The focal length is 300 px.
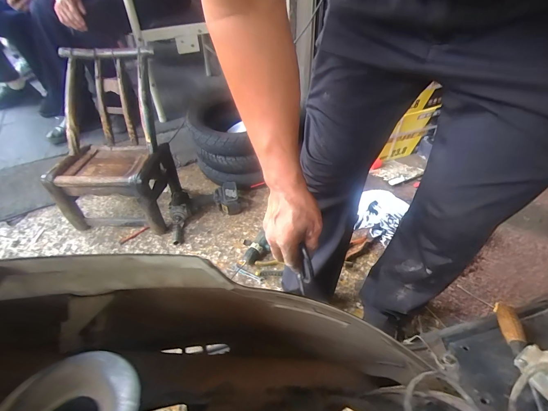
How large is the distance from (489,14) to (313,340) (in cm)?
42.1

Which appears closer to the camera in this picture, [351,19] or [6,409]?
[6,409]

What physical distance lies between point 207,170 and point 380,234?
2.280 ft

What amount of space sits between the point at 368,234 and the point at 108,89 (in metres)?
0.982

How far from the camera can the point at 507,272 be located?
0.867 metres

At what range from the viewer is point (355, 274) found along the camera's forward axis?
2.900 feet

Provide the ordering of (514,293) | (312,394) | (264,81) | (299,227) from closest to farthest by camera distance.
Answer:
(312,394), (264,81), (299,227), (514,293)

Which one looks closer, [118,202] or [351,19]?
[351,19]

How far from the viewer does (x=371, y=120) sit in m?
0.472

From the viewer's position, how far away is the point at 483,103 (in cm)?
36.2

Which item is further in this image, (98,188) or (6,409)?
(98,188)

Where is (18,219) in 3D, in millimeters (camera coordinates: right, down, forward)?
(-956, 51, 1113)

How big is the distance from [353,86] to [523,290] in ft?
2.612

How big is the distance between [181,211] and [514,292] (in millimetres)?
1033

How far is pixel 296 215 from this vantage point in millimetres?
393

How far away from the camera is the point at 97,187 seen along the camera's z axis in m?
0.909

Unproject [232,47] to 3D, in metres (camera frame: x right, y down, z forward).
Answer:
(-0.045, -0.171, 0.322)

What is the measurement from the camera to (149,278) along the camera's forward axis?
0.229m

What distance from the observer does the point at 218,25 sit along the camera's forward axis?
31.8 centimetres

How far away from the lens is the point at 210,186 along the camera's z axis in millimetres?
1179

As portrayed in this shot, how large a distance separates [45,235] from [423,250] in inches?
46.21

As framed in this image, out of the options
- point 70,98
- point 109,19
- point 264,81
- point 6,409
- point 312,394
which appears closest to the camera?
point 6,409

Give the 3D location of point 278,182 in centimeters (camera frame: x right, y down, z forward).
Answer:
(0.6, -3.0, 39.6)
